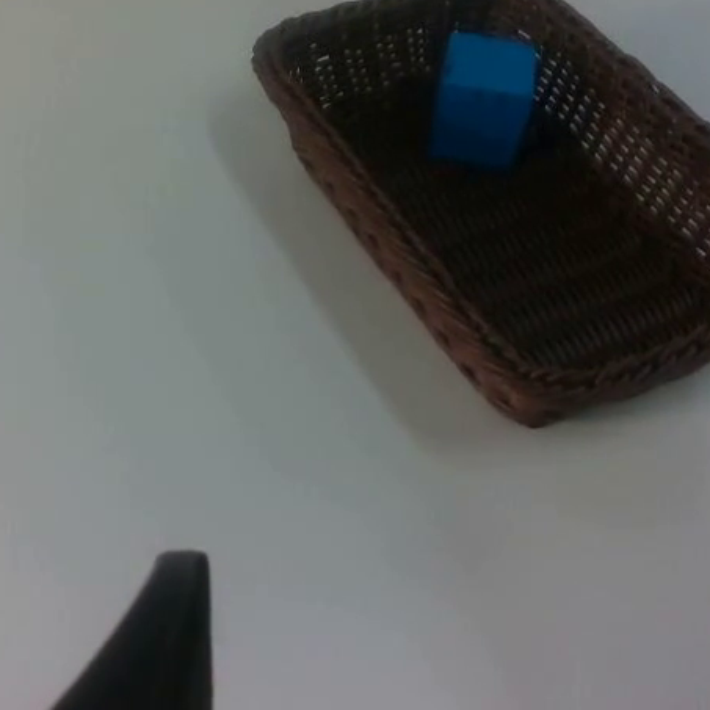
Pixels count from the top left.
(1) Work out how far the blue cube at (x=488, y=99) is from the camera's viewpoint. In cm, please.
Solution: About 52.4 cm.
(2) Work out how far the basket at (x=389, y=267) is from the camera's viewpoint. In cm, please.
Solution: About 51.2 cm.
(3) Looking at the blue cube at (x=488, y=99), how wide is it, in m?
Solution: About 0.051 m.
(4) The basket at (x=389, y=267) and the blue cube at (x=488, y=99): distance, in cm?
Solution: About 10.8 cm.
